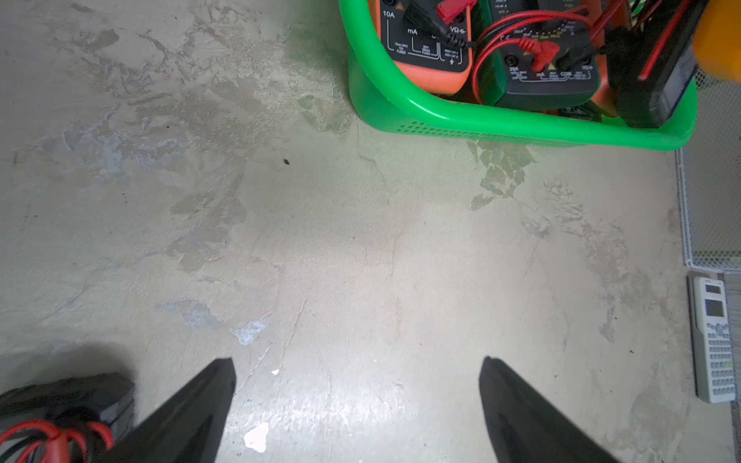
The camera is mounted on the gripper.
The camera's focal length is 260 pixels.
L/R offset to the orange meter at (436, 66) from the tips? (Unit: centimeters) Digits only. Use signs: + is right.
+5.0
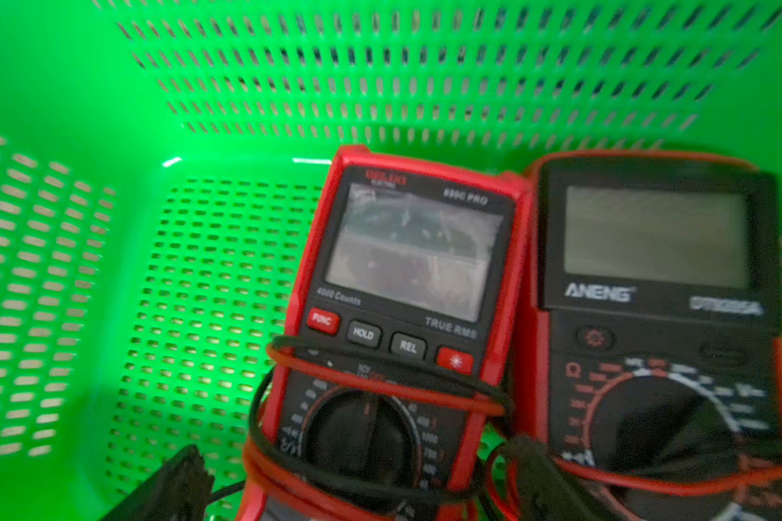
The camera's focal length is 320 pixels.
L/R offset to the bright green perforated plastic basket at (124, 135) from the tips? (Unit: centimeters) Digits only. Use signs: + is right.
-13.1
